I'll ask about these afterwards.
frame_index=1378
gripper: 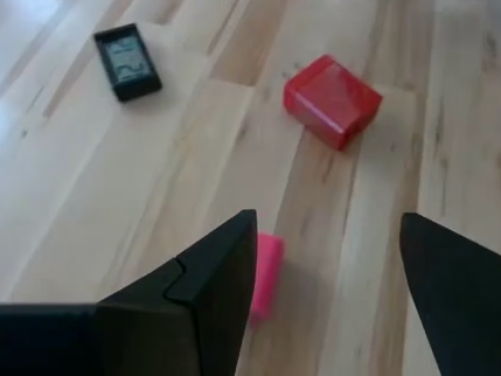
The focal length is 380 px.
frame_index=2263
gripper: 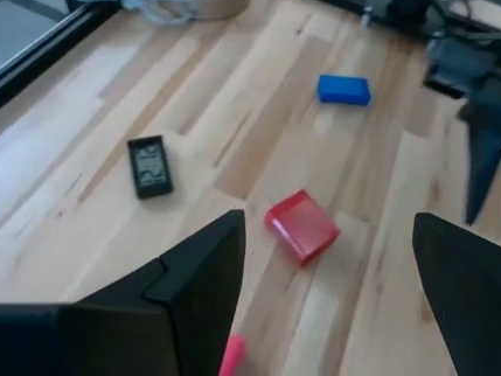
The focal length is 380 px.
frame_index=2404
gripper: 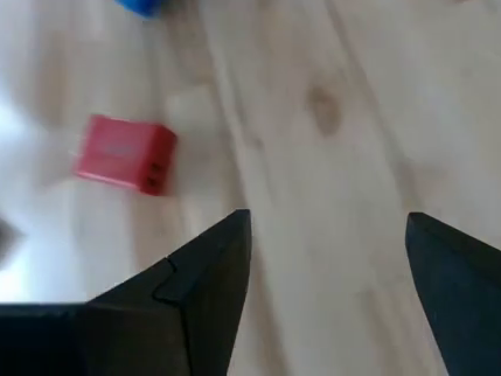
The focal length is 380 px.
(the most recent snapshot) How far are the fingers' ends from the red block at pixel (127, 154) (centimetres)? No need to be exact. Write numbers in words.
eighteen centimetres

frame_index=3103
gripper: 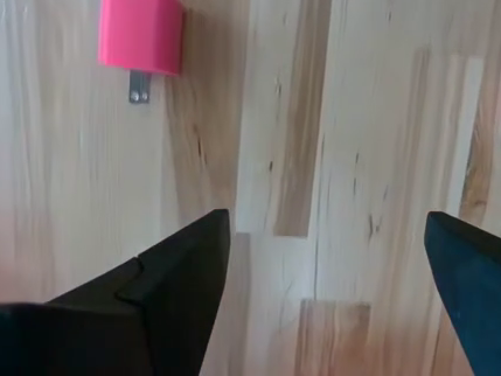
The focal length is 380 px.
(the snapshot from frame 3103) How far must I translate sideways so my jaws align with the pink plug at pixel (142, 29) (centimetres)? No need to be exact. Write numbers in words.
eight centimetres to the left

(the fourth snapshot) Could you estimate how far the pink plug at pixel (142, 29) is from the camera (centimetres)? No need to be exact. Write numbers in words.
seventeen centimetres

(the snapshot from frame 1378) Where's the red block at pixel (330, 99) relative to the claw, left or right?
right

